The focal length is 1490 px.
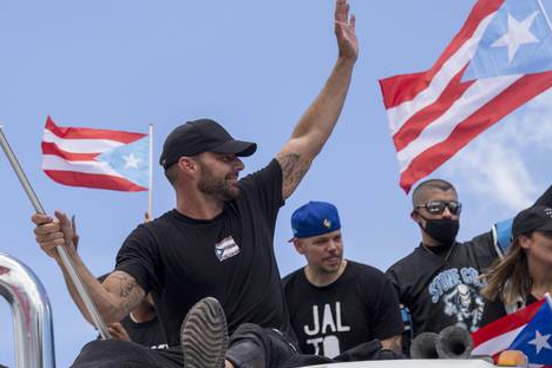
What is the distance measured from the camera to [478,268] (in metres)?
8.79

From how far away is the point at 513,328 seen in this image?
25.6 feet

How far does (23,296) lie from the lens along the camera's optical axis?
19.1 feet

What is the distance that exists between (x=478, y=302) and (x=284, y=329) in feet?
6.54

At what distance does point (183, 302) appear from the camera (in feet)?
23.0

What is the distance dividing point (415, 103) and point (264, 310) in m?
4.11

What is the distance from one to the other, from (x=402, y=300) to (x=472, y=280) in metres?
0.47

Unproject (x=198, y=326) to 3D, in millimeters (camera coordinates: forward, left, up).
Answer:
(4625, 238, -437)

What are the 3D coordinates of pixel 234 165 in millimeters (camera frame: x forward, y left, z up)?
(7275, 204, 89)

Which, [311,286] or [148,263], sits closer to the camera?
[148,263]

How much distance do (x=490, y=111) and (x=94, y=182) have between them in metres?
4.47

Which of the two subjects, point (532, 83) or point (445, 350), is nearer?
point (445, 350)

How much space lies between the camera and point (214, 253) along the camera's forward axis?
22.9 feet

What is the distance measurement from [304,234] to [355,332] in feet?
2.14

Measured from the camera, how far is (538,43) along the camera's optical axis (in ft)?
33.5

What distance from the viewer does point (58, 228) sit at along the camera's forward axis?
687 centimetres

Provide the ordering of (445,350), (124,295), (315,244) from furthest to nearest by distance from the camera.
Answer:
(315,244) → (124,295) → (445,350)

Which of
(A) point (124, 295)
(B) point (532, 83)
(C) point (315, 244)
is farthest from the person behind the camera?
(B) point (532, 83)

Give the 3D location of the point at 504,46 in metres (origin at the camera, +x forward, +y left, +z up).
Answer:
(10.37, -1.59, 0.95)

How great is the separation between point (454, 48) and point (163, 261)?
433cm

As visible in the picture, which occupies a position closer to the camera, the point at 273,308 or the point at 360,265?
the point at 273,308

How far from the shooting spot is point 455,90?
10580mm

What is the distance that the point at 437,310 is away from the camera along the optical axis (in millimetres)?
8701
